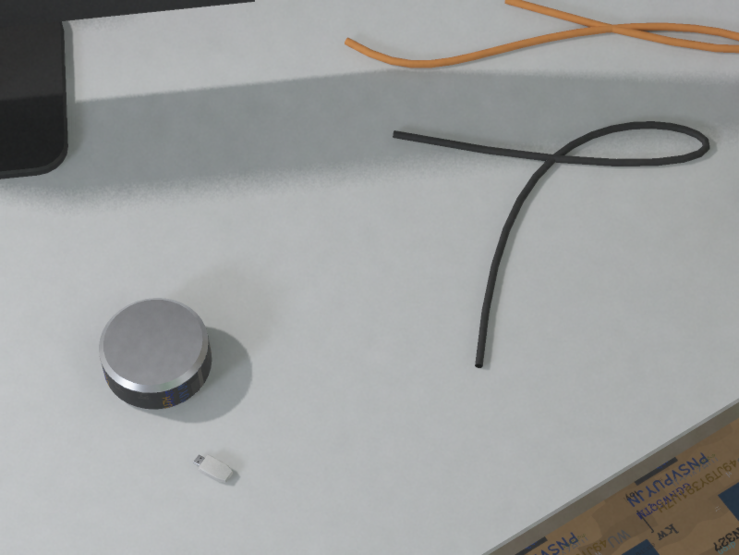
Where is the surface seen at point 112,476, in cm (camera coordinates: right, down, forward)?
(-19.6, 15.2, 223.6)

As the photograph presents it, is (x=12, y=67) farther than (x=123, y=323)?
Yes

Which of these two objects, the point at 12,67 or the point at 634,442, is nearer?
the point at 634,442

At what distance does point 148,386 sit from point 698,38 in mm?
556

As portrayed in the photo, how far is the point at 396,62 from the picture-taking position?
7.954 ft

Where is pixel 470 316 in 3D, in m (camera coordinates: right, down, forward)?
(0.079, 0.031, 2.295)

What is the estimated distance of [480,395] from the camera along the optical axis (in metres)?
2.257

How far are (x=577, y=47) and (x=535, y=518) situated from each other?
0.440 m

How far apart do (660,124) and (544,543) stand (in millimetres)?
758

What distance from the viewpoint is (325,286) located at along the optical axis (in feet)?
7.604

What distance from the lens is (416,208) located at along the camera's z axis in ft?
7.718

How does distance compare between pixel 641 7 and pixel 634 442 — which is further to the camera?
pixel 641 7

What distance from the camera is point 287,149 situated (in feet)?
7.842

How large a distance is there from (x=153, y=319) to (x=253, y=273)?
10.2cm

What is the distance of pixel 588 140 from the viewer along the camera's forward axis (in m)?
2.374

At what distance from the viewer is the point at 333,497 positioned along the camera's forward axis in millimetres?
2216

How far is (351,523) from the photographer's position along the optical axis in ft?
7.230
